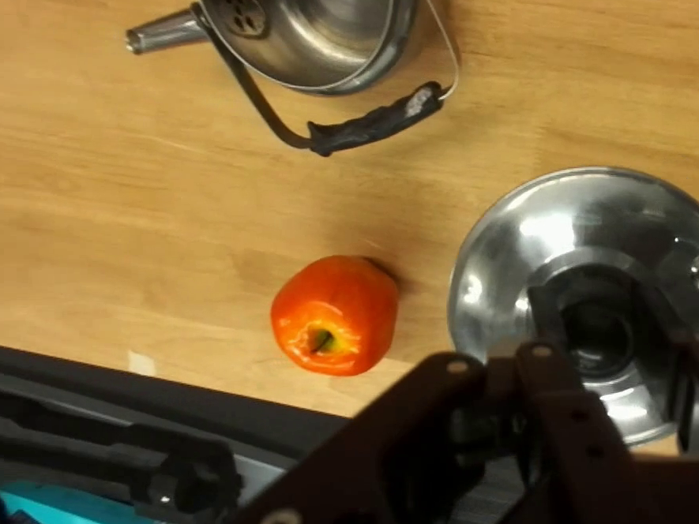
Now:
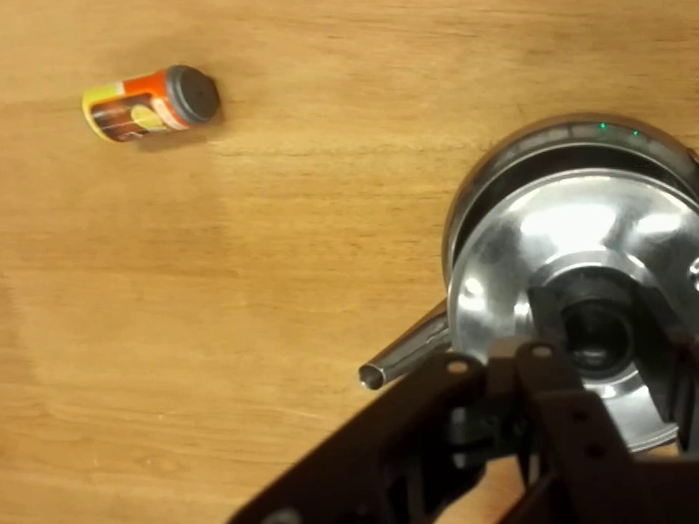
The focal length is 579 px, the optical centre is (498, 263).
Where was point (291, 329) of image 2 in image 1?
[158, 63]
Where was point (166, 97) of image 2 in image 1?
out of view
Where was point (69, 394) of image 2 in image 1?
out of view
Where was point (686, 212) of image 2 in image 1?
moved
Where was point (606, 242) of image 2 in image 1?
moved
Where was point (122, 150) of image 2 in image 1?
out of view
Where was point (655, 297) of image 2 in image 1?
on the gripper
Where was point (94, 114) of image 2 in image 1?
out of view
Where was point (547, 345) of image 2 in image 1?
on the gripper
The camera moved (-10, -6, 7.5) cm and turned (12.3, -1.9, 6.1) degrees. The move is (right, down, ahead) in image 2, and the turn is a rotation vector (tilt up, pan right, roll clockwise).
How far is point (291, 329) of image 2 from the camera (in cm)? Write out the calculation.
In image 1: (158, 63)
Lens distortion: small
Corrected for the turn = (158, 63) rotated by (-12.3, 1.9, -6.1) degrees = (185, 230)
Shift in x = 185 − 291 = -106 px
Pixels from centre = 185 − 498 = -313 px
Depth = (focal length × move right − pixels from centre × move ahead) / shift = (579 × (-10) − (-313) × 7.5) / (-106) = (-5790 − (-2347.5)) / (-106) = -3442.5 / (-106) = 32.5 cm
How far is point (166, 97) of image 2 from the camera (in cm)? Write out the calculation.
In image 1: out of view, so can't triangulate
Depth ≈ 26.8 cm
